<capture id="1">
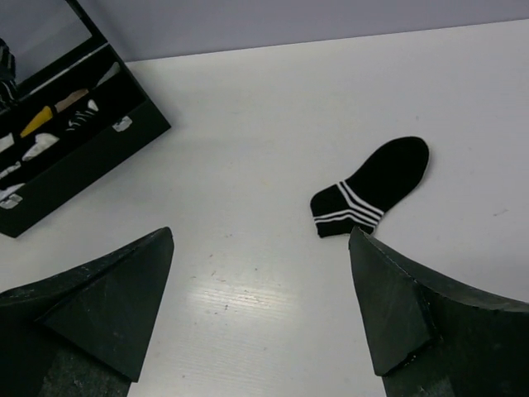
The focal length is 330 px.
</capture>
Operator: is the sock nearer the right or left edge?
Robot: right
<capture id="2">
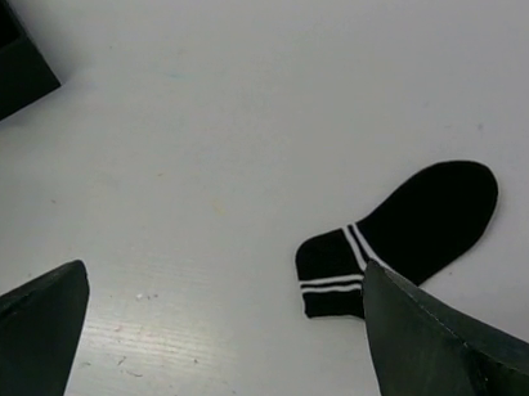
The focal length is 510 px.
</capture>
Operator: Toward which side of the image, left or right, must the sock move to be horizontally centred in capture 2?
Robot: left
